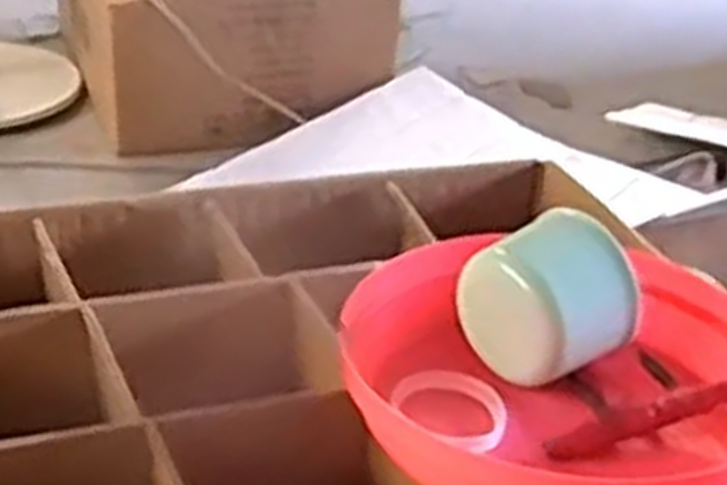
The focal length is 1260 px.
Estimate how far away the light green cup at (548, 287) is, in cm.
67.8
